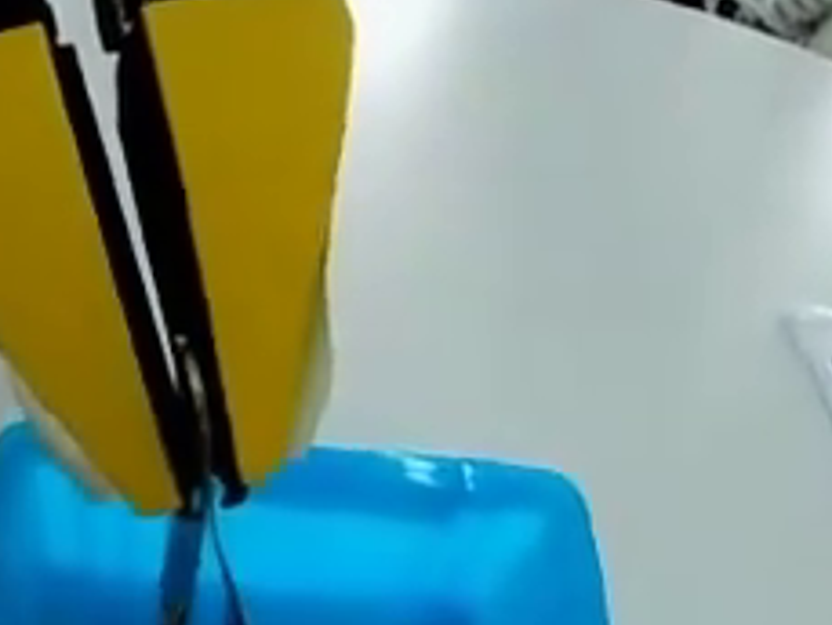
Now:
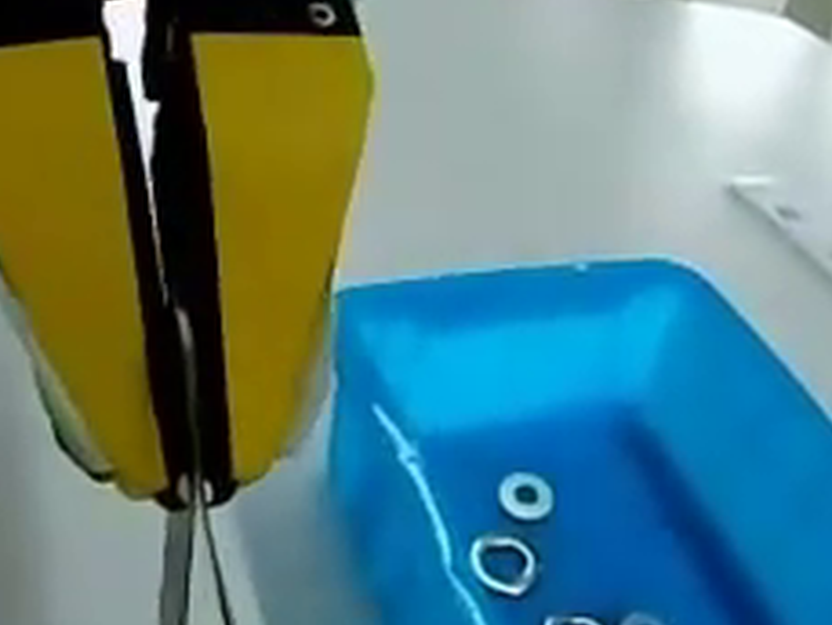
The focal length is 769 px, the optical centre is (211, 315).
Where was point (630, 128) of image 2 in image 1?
[696, 211]
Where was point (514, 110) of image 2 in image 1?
[558, 159]
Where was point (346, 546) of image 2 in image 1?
out of view
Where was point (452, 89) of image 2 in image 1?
[496, 117]
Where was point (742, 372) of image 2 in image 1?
out of view
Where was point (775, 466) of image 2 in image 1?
out of view
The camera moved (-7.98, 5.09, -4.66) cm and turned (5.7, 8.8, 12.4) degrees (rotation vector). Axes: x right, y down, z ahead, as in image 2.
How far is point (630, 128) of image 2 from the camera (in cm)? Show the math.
In image 1: (696, 211)
Lens distortion: too large to triangulate
Estimated depth ≈ 41.0 cm
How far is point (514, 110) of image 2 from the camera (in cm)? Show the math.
In image 1: (558, 159)
Lens distortion: too large to triangulate
Estimated depth ≈ 41.7 cm
